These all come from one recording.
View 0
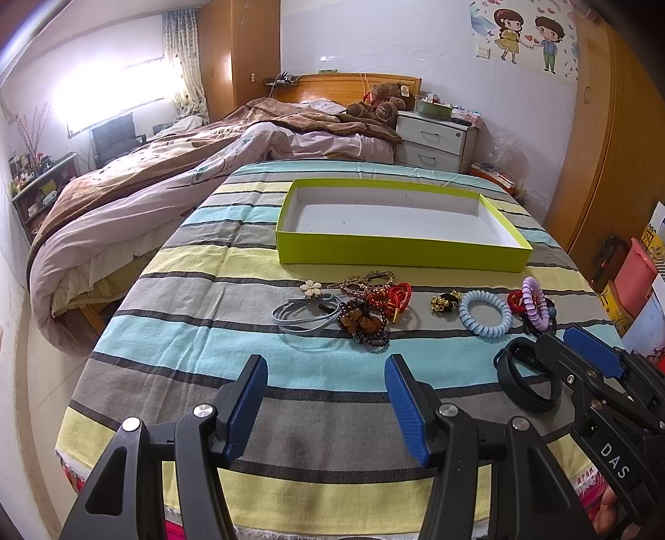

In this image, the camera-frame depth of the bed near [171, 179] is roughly 60.2 centimetres.
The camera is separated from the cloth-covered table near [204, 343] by 17.1 centimetres.
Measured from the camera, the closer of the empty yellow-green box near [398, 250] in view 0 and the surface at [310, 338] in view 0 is the surface at [310, 338] in view 0.
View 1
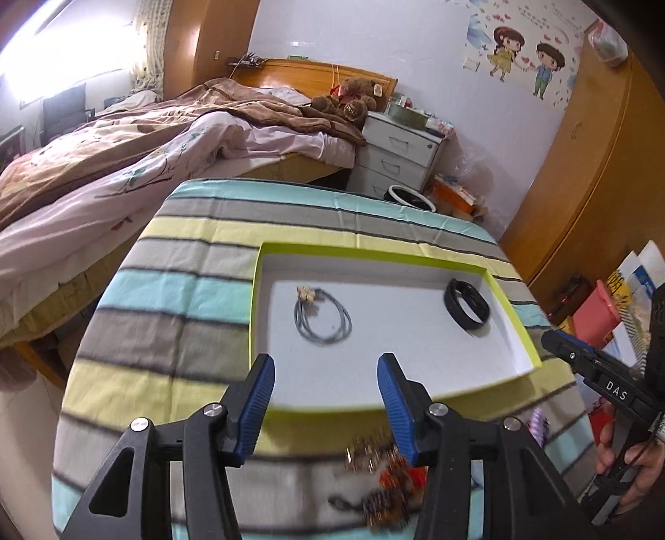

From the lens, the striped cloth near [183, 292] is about 20.0 centimetres away.
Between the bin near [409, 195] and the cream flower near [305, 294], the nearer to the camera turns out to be the cream flower.
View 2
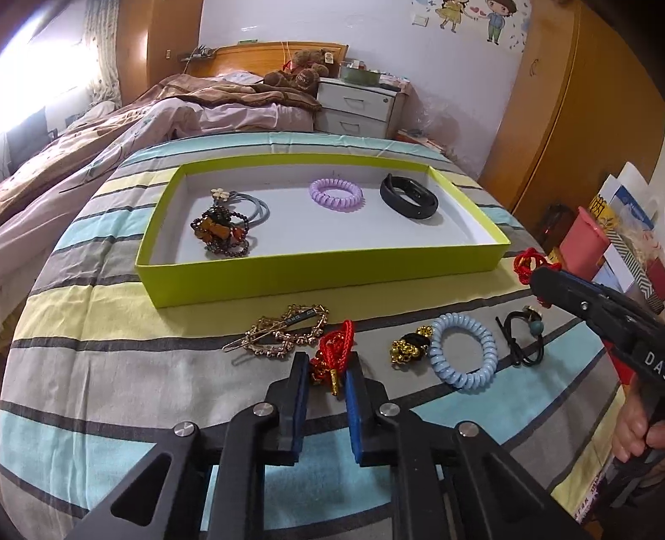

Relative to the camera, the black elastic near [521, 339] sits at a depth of 15.9 centimetres.
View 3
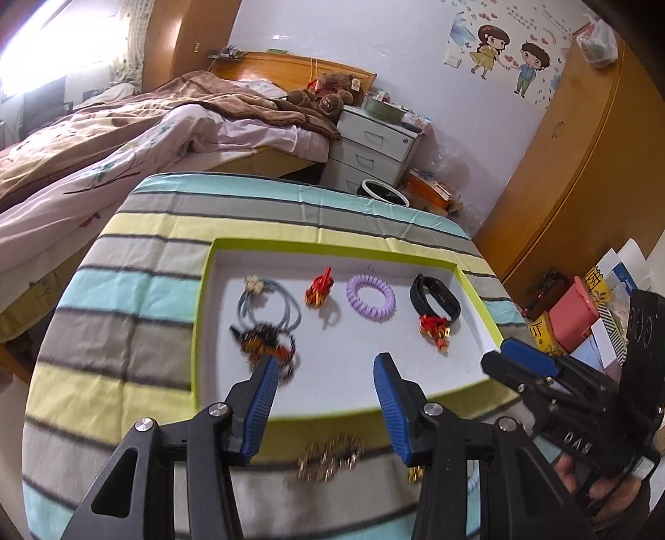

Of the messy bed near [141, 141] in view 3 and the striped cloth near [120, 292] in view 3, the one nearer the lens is the striped cloth.
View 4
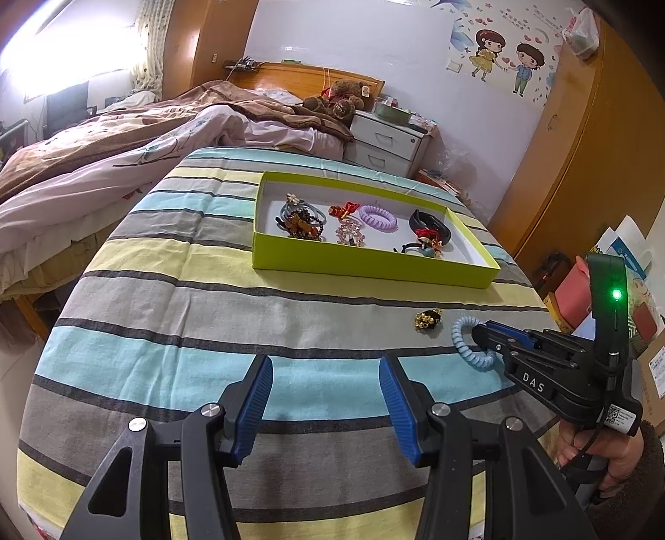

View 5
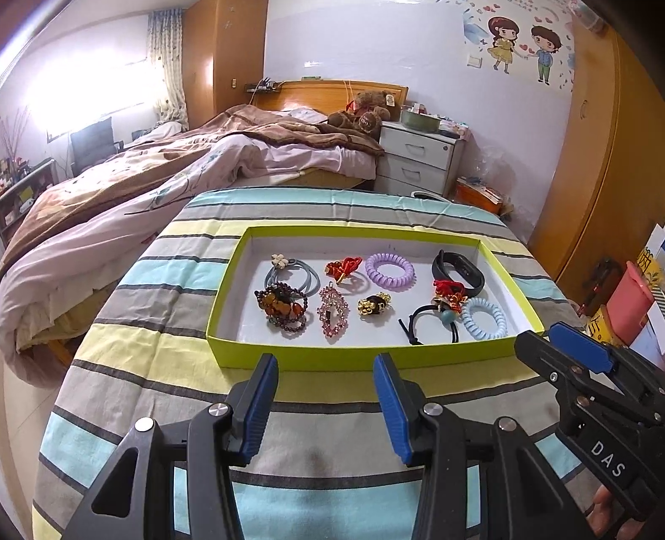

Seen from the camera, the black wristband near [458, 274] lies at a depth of 27.9 centimetres.
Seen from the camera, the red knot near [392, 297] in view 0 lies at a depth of 19.2 centimetres.
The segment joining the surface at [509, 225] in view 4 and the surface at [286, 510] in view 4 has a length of 142.5 centimetres.
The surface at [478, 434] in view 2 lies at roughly 5.8 centimetres from the camera.
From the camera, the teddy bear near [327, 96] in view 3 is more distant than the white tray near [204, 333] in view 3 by 93.6 centimetres.
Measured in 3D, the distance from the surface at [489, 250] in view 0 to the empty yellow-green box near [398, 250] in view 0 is 9.9 centimetres.
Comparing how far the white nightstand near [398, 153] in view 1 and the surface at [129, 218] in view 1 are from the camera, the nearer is the surface at [129, 218] in view 1.
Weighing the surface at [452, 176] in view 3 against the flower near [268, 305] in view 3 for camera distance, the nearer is the flower near [268, 305] in view 3.
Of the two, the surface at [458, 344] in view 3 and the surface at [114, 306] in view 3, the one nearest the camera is the surface at [114, 306] in view 3.
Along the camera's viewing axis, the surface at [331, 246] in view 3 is 24.8 centimetres out.
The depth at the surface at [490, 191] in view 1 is 141.6 centimetres.
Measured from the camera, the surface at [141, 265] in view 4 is 17.1 centimetres away.
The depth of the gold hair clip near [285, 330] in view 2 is 13.9 centimetres.
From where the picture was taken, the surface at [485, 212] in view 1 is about 143.7 centimetres away.
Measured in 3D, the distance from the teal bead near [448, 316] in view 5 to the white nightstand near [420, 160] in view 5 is 119.3 centimetres.
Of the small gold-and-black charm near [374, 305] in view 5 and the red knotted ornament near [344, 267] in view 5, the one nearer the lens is the small gold-and-black charm.
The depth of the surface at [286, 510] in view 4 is 8.4 centimetres.
